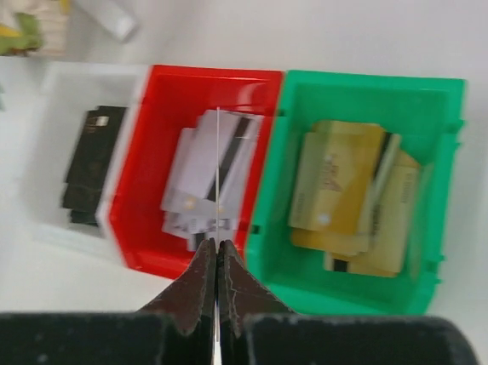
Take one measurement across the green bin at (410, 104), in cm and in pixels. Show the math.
Real span ≈ 11.7 cm
Opposite edges: (262, 179), (446, 205)
Apparent span = √((446 - 262)² + (205 - 179)²) = 186 px
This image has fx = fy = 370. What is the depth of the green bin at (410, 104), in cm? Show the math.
Distance = focal length · real span / apparent span = 370 · 11.7 / 186 = 23.3 cm
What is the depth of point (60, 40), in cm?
32.2
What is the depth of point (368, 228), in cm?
29.0
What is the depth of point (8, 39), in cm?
28.8
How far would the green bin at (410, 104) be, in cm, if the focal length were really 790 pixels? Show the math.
Distance = focal length · real span / apparent span = 790 · 11.7 / 186 = 49.7 cm
